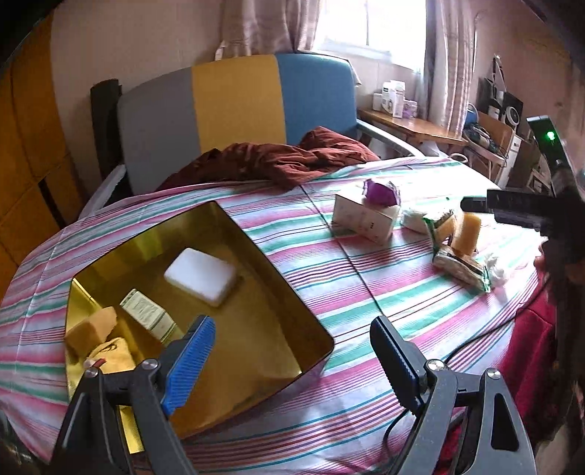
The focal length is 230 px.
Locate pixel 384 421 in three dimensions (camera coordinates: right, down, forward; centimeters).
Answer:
(8.6, 16.7, 14.5)

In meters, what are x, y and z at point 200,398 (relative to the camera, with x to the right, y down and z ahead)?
(-0.092, 0.157, 0.168)

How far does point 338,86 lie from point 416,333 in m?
1.09

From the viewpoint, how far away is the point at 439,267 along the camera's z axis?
29.1cm

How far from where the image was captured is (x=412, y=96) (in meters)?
1.28

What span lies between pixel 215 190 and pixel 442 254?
1.450ft

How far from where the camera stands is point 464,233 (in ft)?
0.88

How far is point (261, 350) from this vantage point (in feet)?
0.69

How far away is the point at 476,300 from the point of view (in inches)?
9.41

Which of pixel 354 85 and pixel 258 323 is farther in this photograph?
pixel 354 85

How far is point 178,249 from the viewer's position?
1.063 feet

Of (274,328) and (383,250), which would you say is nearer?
(274,328)

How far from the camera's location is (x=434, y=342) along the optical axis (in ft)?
0.66

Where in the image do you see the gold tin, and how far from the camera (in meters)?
(315, 329), 0.188 meters

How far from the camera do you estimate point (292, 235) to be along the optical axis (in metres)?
0.34

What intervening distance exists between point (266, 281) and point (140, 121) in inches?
38.34

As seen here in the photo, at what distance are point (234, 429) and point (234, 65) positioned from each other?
112.4 cm

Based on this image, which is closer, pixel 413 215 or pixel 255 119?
pixel 413 215
